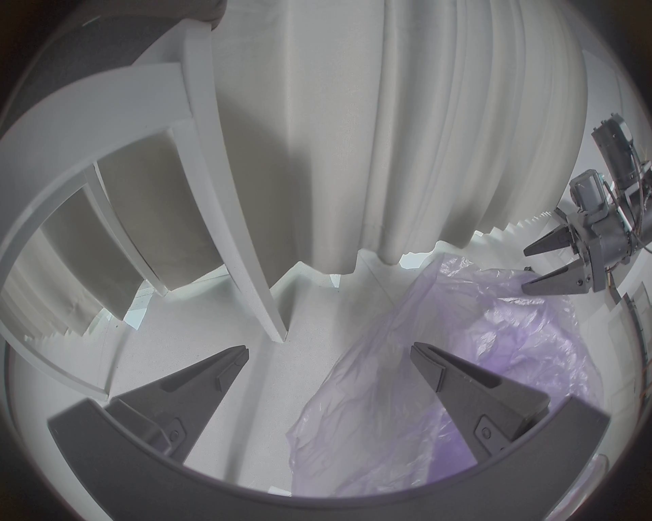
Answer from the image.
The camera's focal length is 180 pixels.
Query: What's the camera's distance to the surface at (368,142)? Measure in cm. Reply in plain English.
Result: Along the camera's viewing axis, the surface at (368,142) is 22.2 centimetres out.
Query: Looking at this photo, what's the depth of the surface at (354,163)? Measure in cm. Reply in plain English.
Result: The estimated depth of the surface at (354,163) from the camera is 24.7 centimetres.
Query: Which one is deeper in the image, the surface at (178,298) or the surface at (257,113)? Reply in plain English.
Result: Between the surface at (257,113) and the surface at (178,298), the one lying at greater depth is the surface at (178,298).
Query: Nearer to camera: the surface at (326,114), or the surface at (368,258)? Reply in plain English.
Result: Out of the surface at (326,114) and the surface at (368,258), closest to the camera is the surface at (326,114).
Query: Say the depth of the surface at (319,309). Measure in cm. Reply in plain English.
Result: The distance between the camera and the surface at (319,309) comes out to 38.3 centimetres.
